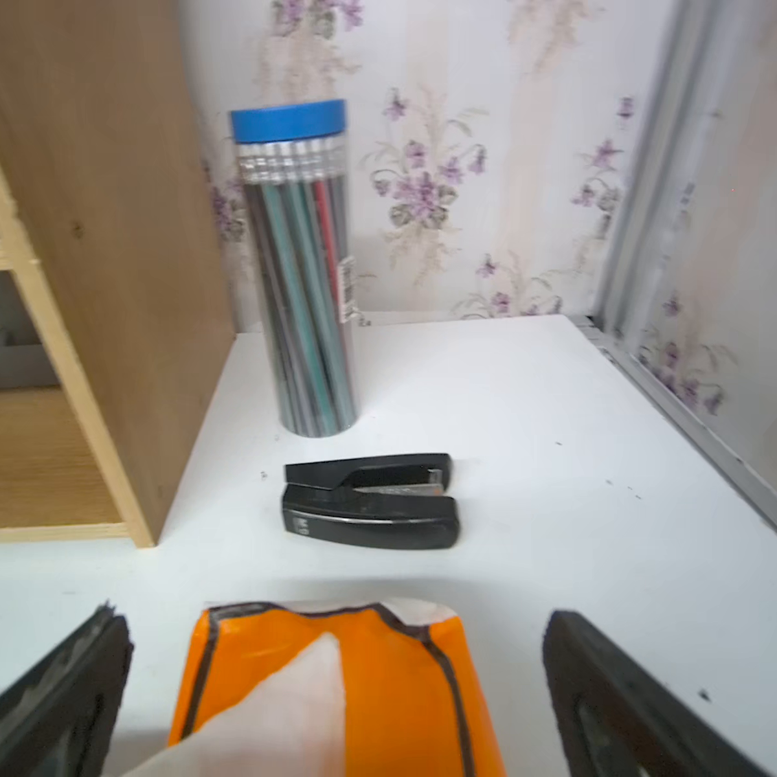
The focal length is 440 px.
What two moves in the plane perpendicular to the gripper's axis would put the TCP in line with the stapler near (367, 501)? 0.023 metres right, 0.078 metres down
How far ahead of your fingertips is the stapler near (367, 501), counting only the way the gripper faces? 0.134 metres
